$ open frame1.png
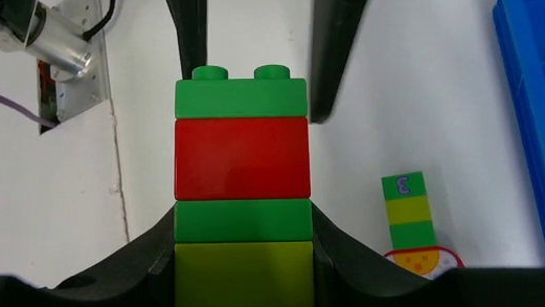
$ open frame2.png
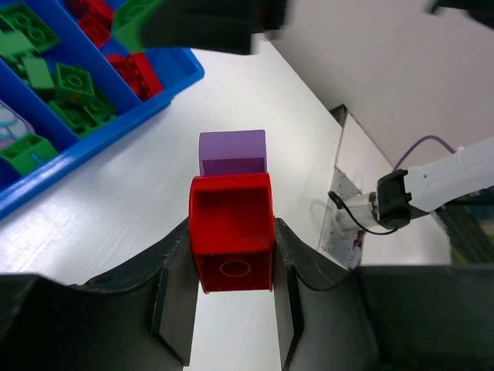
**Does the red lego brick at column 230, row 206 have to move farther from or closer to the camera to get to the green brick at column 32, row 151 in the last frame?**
farther

